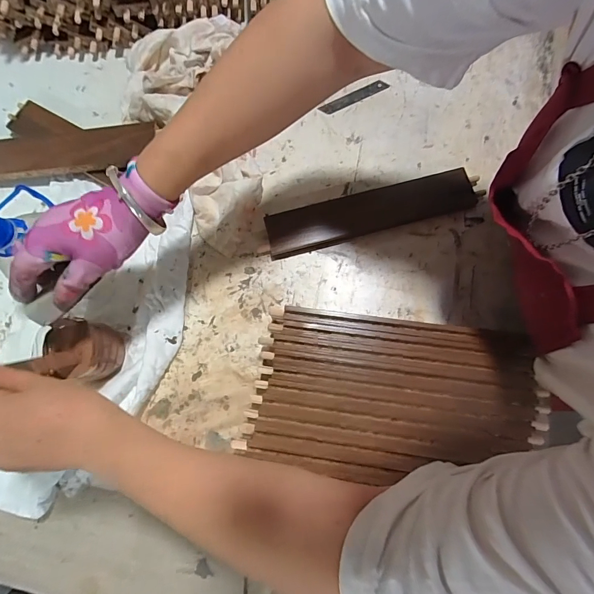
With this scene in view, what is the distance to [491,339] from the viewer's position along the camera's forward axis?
364 millimetres

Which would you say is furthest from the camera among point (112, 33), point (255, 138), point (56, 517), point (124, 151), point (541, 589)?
point (112, 33)

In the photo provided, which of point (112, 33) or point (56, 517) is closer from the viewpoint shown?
point (56, 517)

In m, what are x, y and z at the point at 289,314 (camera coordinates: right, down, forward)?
(-0.008, 0.018, 0.381)

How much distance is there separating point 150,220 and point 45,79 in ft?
1.428

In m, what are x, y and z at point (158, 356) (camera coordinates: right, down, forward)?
(-0.158, 0.067, 0.407)

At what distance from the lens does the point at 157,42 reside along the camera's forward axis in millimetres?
481

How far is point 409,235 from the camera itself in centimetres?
44.8

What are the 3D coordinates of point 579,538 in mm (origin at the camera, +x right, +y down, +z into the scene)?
(122, 104, 155)

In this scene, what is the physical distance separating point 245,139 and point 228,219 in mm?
160

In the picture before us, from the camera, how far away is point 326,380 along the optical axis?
0.365 metres

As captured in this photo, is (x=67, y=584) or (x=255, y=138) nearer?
(x=255, y=138)

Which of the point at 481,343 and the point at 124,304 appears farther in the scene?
the point at 124,304

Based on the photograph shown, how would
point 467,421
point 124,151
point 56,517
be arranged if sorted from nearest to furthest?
point 467,421
point 56,517
point 124,151

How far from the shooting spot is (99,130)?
0.464m

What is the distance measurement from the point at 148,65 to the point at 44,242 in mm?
344

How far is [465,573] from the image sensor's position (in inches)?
6.87

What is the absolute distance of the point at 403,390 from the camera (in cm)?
36.0

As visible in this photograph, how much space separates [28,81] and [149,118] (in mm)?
250

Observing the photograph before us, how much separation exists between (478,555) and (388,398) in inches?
7.39

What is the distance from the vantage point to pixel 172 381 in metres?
0.418

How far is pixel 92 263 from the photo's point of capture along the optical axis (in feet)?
0.981

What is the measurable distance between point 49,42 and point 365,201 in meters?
0.531
